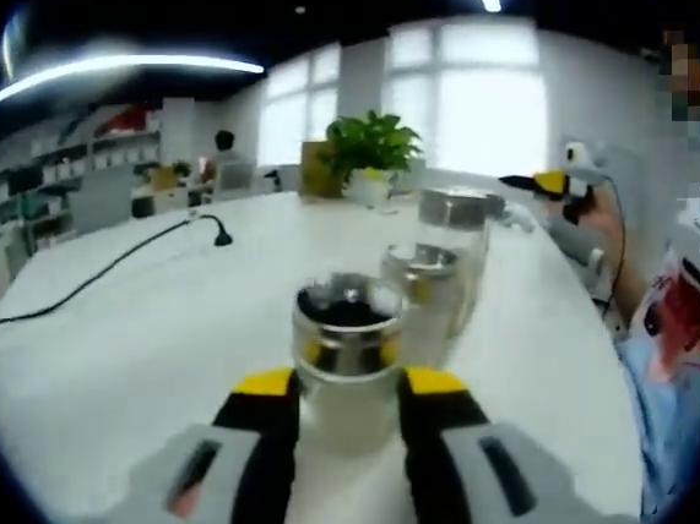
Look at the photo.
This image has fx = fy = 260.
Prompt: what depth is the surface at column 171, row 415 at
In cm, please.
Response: 10.9 centimetres

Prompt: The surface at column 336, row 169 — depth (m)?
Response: 0.898 metres

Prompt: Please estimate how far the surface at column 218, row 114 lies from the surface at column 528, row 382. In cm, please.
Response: 594.1 centimetres

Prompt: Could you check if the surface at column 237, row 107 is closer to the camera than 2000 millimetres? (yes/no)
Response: no

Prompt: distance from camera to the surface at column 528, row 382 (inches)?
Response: 5.6 inches

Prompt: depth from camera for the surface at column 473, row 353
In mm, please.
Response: 182 millimetres

